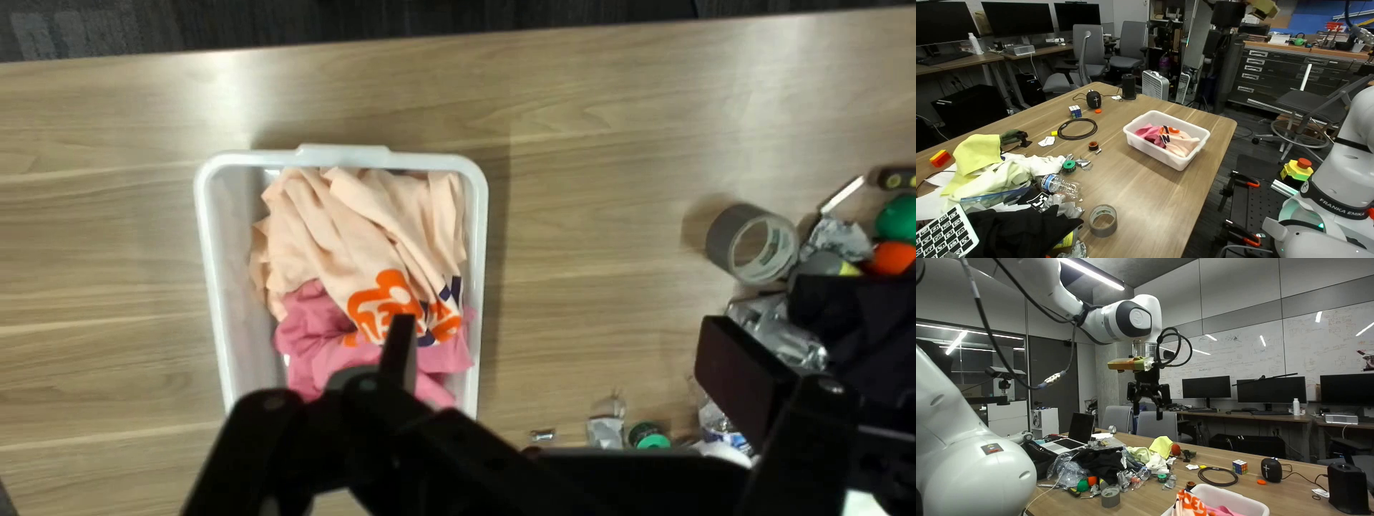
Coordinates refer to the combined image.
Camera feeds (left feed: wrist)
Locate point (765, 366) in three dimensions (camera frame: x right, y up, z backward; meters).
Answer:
(0.074, -0.025, -0.127)

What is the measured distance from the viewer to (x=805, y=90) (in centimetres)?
59.2

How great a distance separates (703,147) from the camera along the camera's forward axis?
60.6 cm

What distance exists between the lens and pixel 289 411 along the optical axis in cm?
10.5

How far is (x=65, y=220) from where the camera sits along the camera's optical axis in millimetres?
580

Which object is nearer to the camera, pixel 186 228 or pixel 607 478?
pixel 607 478

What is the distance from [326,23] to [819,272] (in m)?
1.126

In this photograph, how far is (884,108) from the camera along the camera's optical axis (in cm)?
60.9

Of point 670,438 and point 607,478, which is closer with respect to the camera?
point 607,478

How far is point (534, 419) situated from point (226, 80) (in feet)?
1.857

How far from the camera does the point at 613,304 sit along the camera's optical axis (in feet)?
2.209

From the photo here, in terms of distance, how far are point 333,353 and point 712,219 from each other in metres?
0.477

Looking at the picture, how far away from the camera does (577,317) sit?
0.676 metres

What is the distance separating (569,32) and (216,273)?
0.432 m

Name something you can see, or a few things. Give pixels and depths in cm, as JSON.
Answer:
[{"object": "pink shirt", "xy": [316, 348], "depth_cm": 61.9}, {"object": "peach shirt", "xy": [343, 238], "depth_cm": 49.3}]

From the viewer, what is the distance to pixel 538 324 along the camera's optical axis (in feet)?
2.211

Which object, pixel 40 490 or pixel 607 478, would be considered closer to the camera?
pixel 607 478

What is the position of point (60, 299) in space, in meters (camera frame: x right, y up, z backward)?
(-0.465, -0.045, -0.612)
